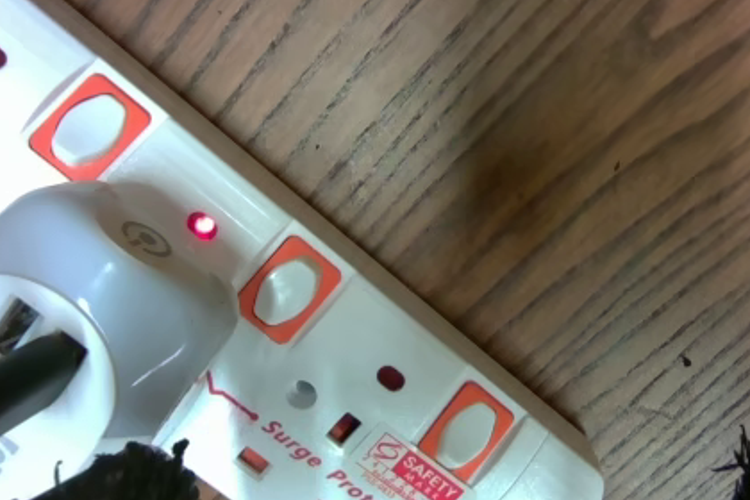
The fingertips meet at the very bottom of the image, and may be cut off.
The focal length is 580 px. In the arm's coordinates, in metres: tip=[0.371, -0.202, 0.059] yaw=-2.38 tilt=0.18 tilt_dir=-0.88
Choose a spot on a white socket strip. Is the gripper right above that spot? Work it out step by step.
White socket strip: at (372, 438)
Spot straight below the gripper: (458, 362)
Error right in the image ≈ -0.021 m
Error up in the image ≈ -0.017 m
Image right, in the arm's axes = (cos(yaw), sin(yaw)) = (cos(-2.38), sin(-2.38)) = (-0.724, -0.690)
Image up, in the arm's axes = (-sin(yaw), cos(yaw)) = (0.690, -0.724)
Move = error right × image right + error up × image up = -0.021 × (-0.724, -0.690) + (-0.017) × (0.690, -0.724) = (0.003, 0.027) m
Target = tip + move = (0.371, -0.202) + (0.003, 0.027) = (0.374, -0.175) m
Distance to move = √(0.003² + 0.027²) = 0.027 m
Lined up (within 0.02 m)? 0.027 ≥ 0.02, so no
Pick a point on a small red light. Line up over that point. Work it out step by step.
Small red light: at (202, 224)
Spot straight below the gripper: (458, 362)
Error right in the image ≈ -0.057 m
Error up in the image ≈ 0.034 m
Image right, in the arm's axes = (cos(yaw), sin(yaw)) = (cos(-2.38), sin(-2.38)) = (-0.724, -0.690)
Image up, in the arm's axes = (-sin(yaw), cos(yaw)) = (0.690, -0.724)
Move = error right × image right + error up × image up = -0.057 × (-0.724, -0.690) + 0.034 × (0.690, -0.724) = (0.065, 0.015) m
Target = tip + move = (0.371, -0.202) + (0.065, 0.015) = (0.436, -0.187) m
Distance to move = √(0.065² + 0.015²) = 0.067 m
Lined up to begin with (within 0.02 m)? 0.067 ≥ 0.02, so no
